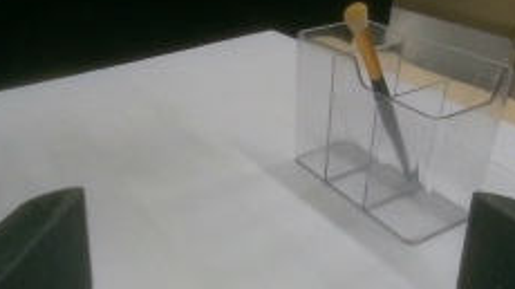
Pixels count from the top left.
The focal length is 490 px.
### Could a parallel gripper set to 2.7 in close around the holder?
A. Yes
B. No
B

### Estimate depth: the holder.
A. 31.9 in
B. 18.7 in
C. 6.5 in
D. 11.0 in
D

